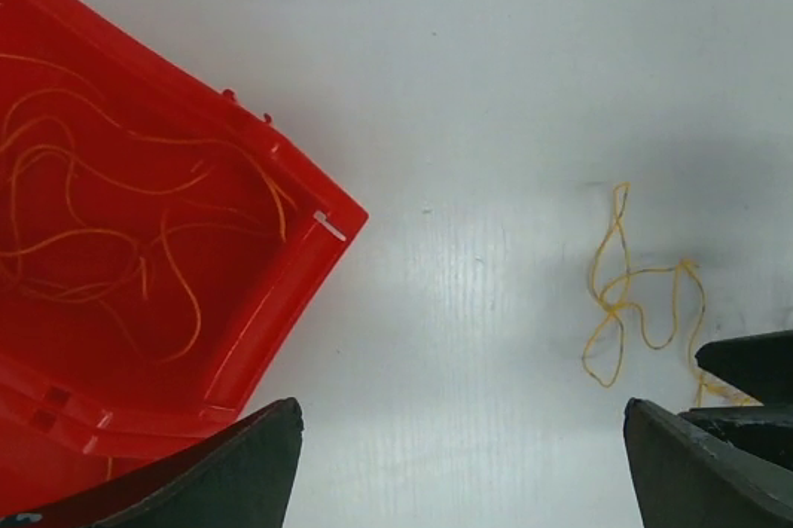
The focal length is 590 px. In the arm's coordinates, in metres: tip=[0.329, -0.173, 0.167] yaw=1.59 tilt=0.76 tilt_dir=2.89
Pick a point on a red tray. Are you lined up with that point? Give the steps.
Red tray: at (82, 366)
Going straight down, the gripper lands at: (390, 333)
Offset right in the picture ≈ -0.121 m
Offset up in the picture ≈ -0.001 m
Picture right, in the arm's axes = (cos(yaw), sin(yaw)) = (cos(1.59), sin(1.59)) = (-0.019, 1.000)
Picture up, in the arm's axes = (-sin(yaw), cos(yaw)) = (-1.000, -0.019)
Move = offset right × picture right + offset up × picture up = -0.121 × (-0.019, 1.000) + (-0.001) × (-1.000, -0.019) = (0.003, -0.121) m
Goal = tip + move = (0.329, -0.173) + (0.003, -0.121) = (0.332, -0.294) m
Distance to move = √(0.003² + (-0.121)²) = 0.121 m
Lined up (within 0.02 m)? 0.121 ≥ 0.02, so no
